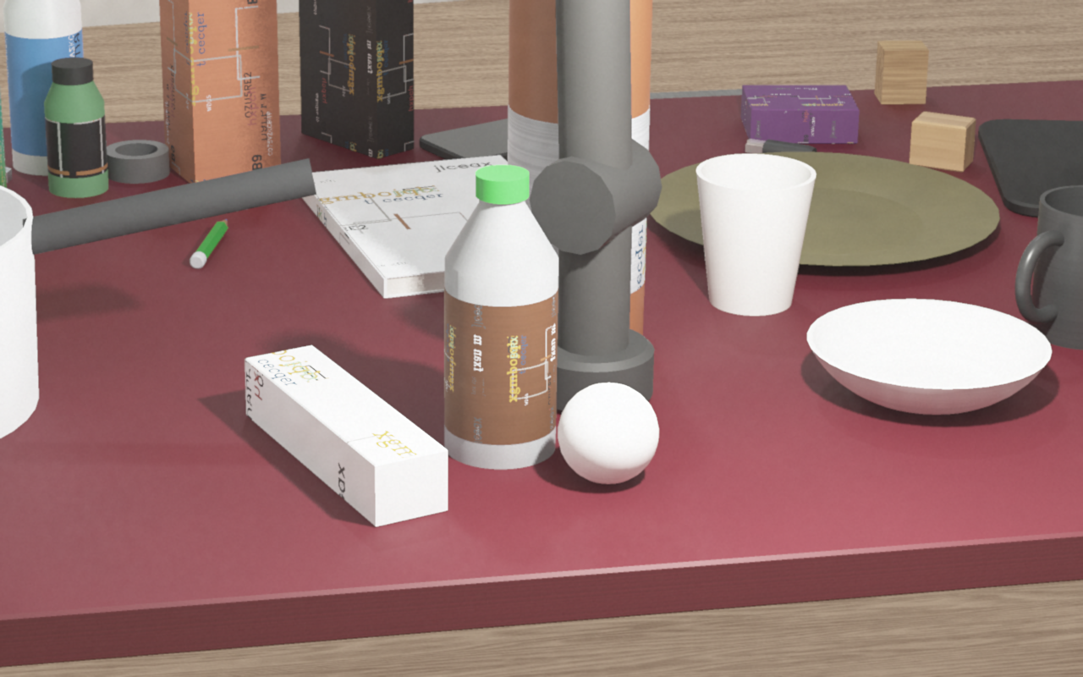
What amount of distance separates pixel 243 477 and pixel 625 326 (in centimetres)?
25.2

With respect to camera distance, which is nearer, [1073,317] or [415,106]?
[1073,317]

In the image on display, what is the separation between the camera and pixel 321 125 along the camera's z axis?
2.094 metres

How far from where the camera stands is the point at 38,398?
1609mm

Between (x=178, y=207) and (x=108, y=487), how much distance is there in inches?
7.08

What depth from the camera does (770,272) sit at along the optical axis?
174.0cm

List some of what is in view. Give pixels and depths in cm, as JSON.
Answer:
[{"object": "pencil", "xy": [208, 244], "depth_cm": 184.2}, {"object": "mug", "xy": [1055, 269], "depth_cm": 169.6}]

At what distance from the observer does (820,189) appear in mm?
1987

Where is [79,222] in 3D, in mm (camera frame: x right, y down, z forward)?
(-271, -68, 1563)

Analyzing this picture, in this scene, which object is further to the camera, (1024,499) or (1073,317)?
(1073,317)

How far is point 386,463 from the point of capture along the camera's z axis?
1438 millimetres

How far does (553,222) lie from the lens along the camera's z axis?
1.560 m

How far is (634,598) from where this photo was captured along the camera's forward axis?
1.414 metres

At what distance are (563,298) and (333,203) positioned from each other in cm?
36.8

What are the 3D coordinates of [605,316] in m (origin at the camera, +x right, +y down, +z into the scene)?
(0.038, -0.013, 1.583)

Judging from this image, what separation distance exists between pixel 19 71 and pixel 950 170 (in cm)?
71.0

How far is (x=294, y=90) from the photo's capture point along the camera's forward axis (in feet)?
15.922

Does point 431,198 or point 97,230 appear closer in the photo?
point 97,230
